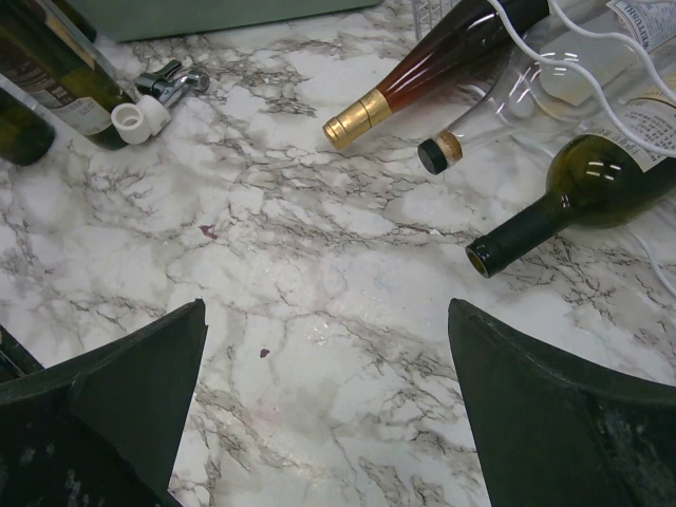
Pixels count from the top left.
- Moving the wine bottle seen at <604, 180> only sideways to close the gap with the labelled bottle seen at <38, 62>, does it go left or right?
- left
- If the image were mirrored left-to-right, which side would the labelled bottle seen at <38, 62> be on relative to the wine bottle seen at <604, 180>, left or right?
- right
